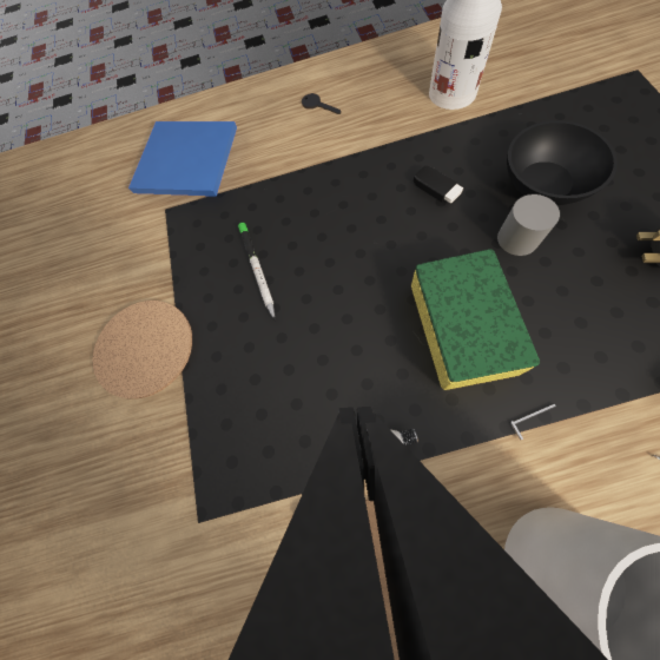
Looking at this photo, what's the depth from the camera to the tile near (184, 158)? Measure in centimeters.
40.8
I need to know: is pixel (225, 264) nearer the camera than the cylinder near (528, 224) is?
No
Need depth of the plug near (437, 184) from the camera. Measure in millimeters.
351
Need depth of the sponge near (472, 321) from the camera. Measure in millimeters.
271
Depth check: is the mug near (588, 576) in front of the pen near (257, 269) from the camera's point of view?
Yes
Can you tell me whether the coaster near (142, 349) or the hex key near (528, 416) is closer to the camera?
hex key
